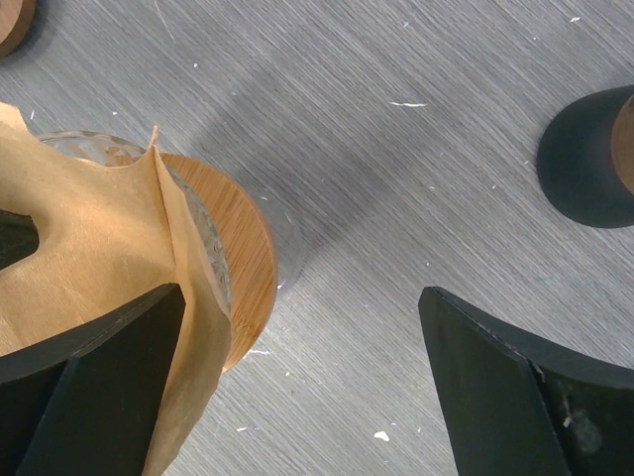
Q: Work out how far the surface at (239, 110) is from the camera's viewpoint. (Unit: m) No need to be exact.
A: Around 0.32 meters
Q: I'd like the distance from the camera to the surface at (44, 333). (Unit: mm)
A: Around 138 millimeters
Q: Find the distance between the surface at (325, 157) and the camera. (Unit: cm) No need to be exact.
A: Around 31 centimeters
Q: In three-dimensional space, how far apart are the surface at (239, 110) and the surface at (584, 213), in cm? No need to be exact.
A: Around 25 centimeters
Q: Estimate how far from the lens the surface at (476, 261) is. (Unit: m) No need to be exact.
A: Around 0.31 meters
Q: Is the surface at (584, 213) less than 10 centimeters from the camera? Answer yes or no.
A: No
